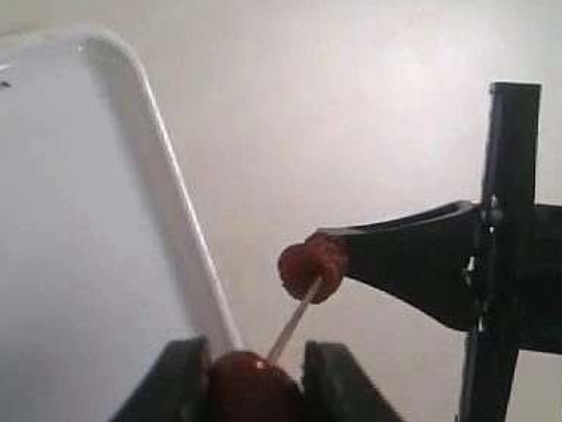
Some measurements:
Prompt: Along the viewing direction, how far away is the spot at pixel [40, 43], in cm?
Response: 33.5 cm

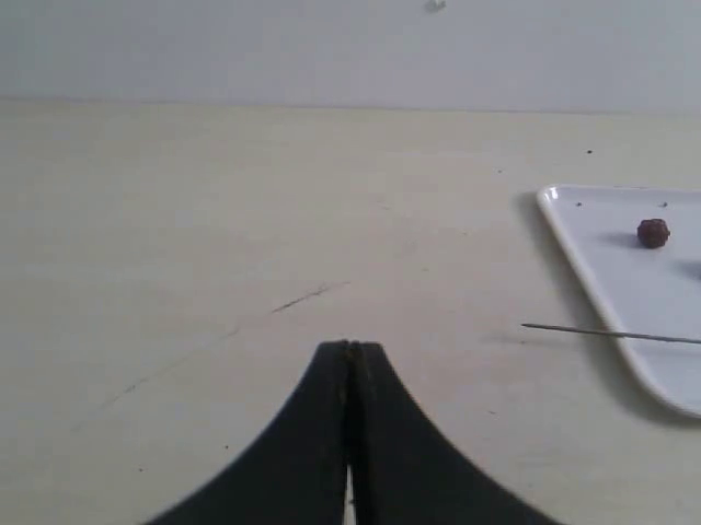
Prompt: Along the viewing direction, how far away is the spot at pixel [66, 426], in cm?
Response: 29.2 cm

